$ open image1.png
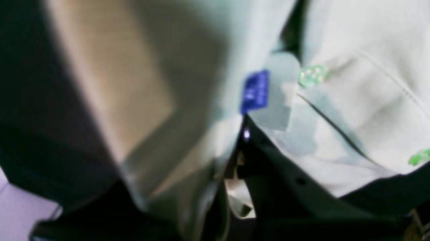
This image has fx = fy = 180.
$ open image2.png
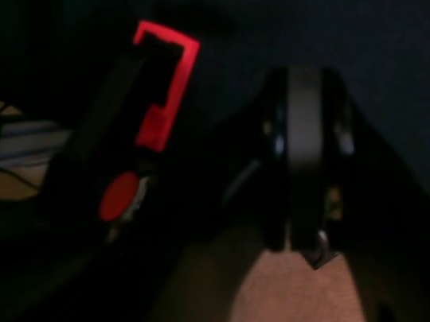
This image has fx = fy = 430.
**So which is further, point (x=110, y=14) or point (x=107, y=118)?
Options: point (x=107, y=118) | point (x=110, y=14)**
point (x=110, y=14)

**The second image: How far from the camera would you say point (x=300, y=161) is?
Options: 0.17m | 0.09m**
0.09m

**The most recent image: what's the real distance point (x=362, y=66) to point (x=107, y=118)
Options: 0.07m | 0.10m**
0.10m

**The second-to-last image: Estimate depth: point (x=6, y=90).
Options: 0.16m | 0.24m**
0.16m

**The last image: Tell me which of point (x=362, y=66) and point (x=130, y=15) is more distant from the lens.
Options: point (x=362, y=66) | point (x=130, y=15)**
point (x=130, y=15)

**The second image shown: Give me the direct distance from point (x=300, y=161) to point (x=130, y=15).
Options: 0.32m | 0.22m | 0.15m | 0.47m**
0.15m

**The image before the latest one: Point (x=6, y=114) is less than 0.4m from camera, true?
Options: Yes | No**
Yes

